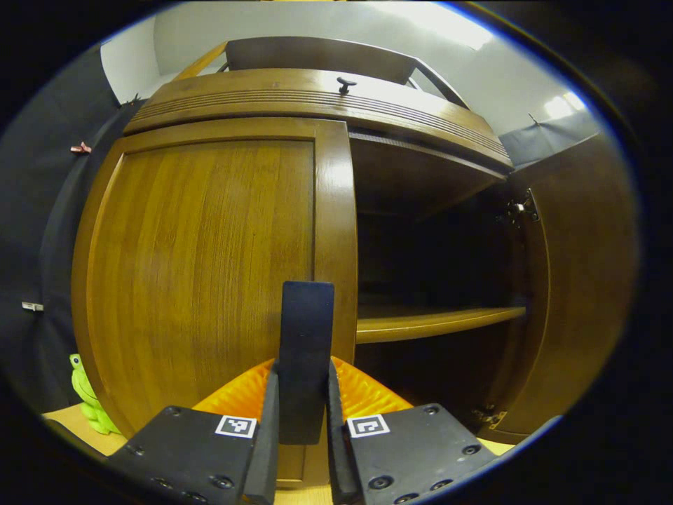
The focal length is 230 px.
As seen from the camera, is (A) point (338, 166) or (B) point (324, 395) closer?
(B) point (324, 395)

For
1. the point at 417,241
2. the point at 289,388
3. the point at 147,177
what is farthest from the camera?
the point at 417,241

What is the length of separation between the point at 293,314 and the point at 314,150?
16.0 centimetres

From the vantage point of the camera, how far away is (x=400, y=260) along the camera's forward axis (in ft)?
1.851

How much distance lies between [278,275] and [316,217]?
0.059 m

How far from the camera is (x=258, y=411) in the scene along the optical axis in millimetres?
70

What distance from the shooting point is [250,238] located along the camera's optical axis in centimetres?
16.4

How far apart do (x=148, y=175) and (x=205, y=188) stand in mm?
72

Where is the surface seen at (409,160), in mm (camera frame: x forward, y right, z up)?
(259, 99, 134)

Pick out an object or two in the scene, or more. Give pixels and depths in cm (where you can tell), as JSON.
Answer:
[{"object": "green toy frog", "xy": [88, 400]}, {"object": "brown wooden shoe cabinet", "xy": [309, 105], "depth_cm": 19.5}, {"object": "small black knob", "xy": [345, 85]}, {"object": "shelf", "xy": [435, 322]}]

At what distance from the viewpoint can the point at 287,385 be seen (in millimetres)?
110

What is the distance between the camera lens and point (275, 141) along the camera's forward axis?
180 millimetres

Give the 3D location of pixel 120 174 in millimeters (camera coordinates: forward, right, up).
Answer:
(137, -218, 96)

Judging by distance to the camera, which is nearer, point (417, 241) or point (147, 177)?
point (147, 177)

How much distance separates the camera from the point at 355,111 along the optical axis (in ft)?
0.674

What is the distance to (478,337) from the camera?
1.043 ft

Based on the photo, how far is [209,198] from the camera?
0.160 metres

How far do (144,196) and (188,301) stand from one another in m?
0.122
